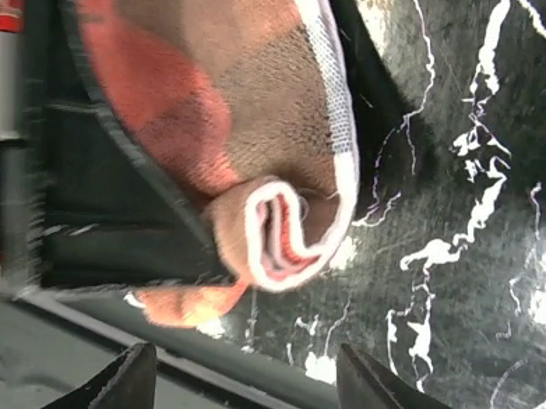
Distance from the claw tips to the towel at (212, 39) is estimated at 0.119 m.
